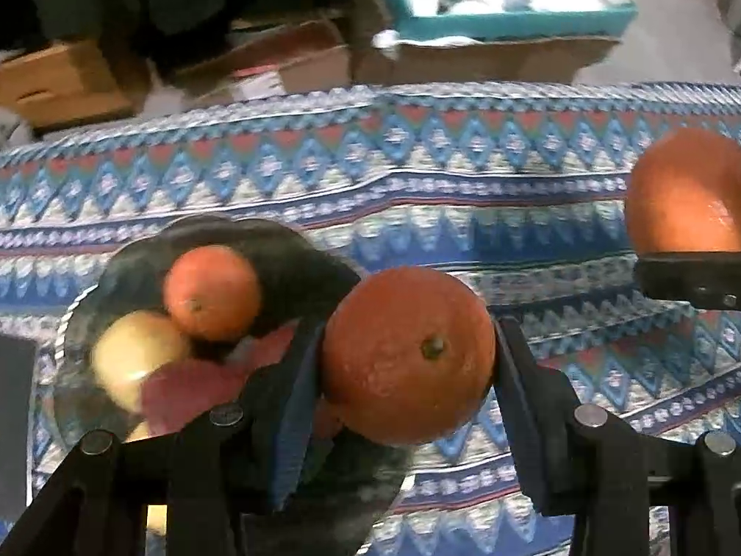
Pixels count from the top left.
Between the larger orange at column 409, row 338 and the small orange at column 209, row 288, the object deeper in the scene is the small orange.
The width across the larger orange at column 409, row 338 works out to 39 mm.
